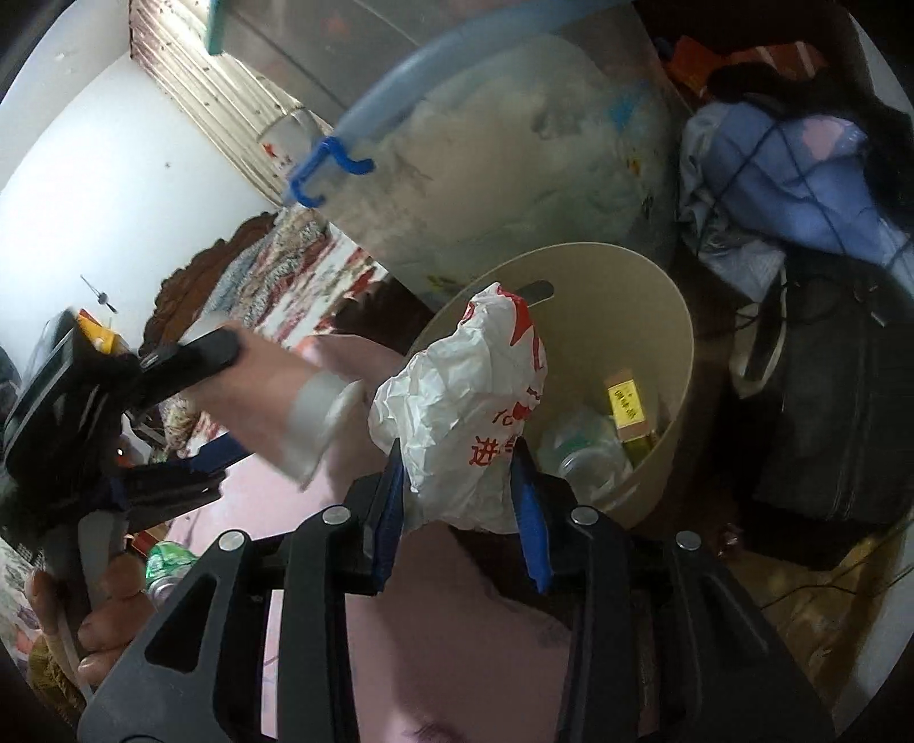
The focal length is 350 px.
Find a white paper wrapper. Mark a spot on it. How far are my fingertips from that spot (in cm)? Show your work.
Where the fingertips would meet: pixel (459, 464), depth ≈ 12.9 cm
White paper wrapper: pixel (458, 406), depth ≈ 9.9 cm
Ahead = object depth − fingertip depth = 9.9 − 12.9 = -3.0 cm
Right of the fingertips ≈ 0.0 cm
Down from the fingertips ≈ -2.6 cm
Total distance = √(ahead² + right² + down²) = √((-3.0)² + 0.0² + (-2.6)²) = 4.0 cm
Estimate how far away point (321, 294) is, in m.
0.880
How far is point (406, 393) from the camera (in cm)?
11.1
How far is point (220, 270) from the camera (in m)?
1.942
